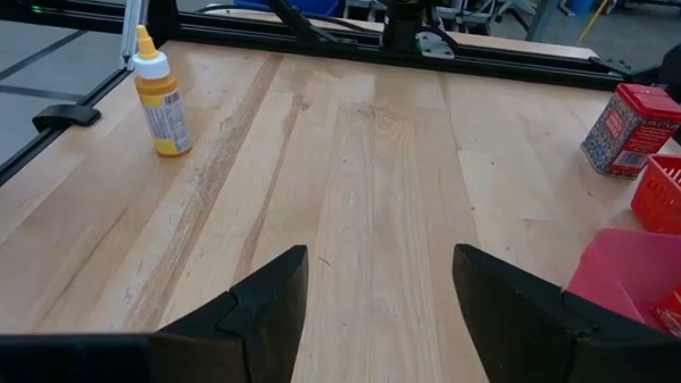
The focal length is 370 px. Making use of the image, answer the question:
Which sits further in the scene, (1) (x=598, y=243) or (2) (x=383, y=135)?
(2) (x=383, y=135)

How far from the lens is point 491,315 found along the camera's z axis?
82 millimetres

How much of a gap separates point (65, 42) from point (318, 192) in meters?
2.943

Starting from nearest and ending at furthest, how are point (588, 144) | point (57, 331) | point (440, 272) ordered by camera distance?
point (57, 331), point (440, 272), point (588, 144)

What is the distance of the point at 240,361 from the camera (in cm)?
5.6

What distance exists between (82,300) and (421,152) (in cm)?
33.1

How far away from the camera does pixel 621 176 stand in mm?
401

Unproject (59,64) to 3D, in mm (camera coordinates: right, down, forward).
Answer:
(-1704, -773, 2238)

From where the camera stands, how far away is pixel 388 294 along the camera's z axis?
0.271 meters

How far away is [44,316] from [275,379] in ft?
0.810

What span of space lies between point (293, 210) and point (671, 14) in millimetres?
5680

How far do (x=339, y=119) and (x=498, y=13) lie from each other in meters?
3.820

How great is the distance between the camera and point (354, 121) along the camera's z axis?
445 mm

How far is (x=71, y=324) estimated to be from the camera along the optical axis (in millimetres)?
235

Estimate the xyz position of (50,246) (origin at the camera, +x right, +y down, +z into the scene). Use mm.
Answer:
(-221, 42, 279)

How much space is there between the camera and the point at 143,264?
0.273 metres

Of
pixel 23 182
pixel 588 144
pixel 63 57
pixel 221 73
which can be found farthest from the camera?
pixel 63 57

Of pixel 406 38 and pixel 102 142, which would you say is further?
pixel 406 38

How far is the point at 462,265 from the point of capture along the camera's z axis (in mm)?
98

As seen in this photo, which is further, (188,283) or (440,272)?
(440,272)

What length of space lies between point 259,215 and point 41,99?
2.246 metres

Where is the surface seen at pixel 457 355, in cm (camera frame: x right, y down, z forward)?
(7.8, 10.9, 24.1)

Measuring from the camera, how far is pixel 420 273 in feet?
0.945
